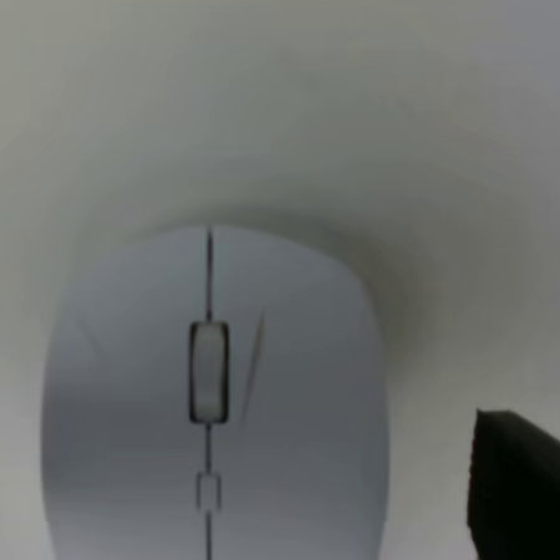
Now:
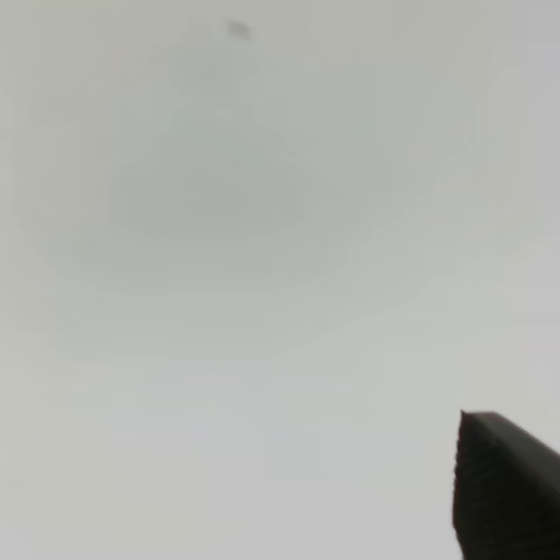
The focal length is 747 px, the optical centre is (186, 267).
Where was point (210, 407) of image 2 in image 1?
out of view
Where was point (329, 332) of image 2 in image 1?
out of view
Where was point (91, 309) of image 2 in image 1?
out of view
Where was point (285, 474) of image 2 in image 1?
out of view
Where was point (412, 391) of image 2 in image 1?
out of view
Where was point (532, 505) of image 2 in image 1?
on the gripper
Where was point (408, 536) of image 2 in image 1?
out of view
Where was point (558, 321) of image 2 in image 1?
out of view
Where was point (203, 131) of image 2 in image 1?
out of view
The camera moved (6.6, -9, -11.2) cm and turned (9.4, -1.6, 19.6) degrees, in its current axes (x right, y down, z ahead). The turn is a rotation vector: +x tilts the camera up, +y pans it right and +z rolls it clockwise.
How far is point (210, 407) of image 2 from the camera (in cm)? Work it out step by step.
Match in image 1: out of view, so can't triangulate
Estimated depth ≈ 23.8 cm
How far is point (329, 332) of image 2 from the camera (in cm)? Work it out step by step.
Match in image 1: out of view, so can't triangulate
Estimated depth ≈ 23.3 cm
